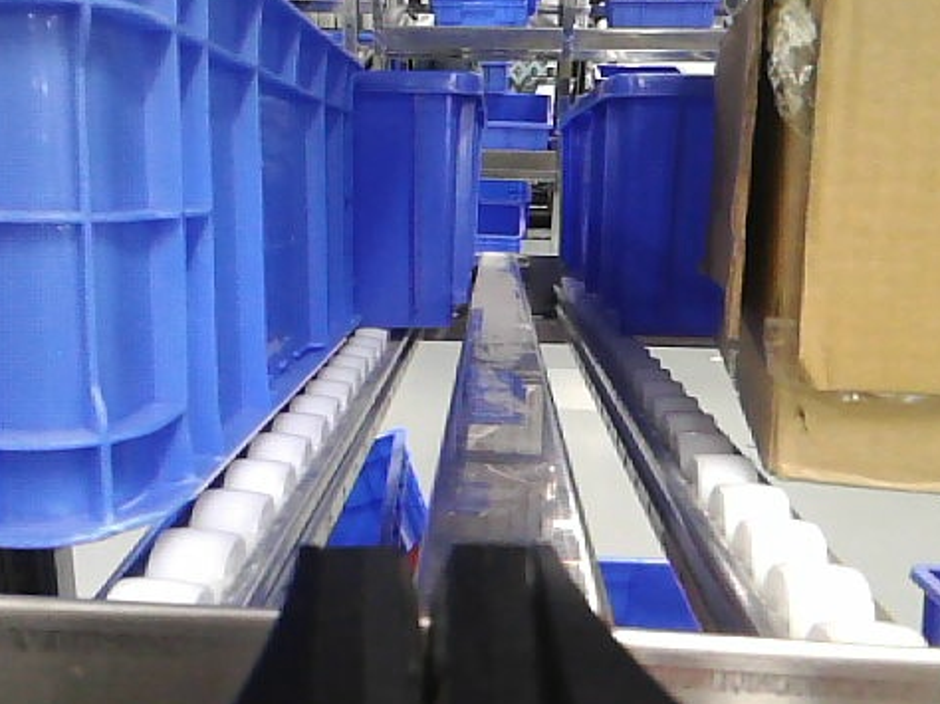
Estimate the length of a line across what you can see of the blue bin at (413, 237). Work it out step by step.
Physical size ≈ 16.7 cm
Edges: (411, 326), (418, 73)
Apparent size = √((418 − 411)² + (326 − 73)²) = 253 px
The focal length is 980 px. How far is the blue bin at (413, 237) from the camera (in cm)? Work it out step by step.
Depth = focal length × physical size ÷ apparent size = 980 × 16.7 ÷ 253 = 64.7 cm
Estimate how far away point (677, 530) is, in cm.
36.9
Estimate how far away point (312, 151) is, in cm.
50.5
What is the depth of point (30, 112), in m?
0.230
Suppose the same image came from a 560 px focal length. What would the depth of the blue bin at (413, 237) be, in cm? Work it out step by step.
Depth = focal length × physical size ÷ apparent size = 560 × 16.7 ÷ 253 = 37.0 cm
